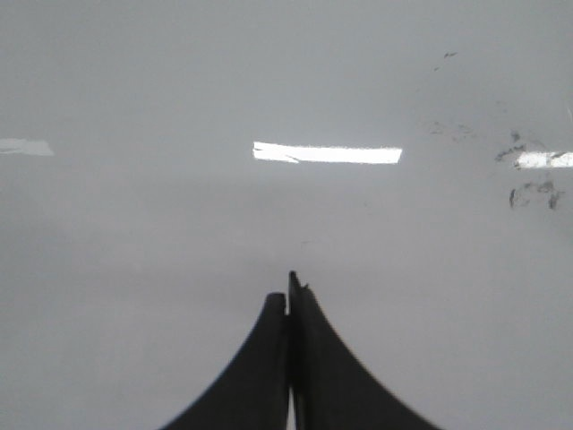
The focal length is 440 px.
Going 9 cm along the direction the fingers point: short of the whiteboard near x=135, y=251 still? (yes/no)
yes
Left or right of the claw is the whiteboard near x=135, y=251?
left
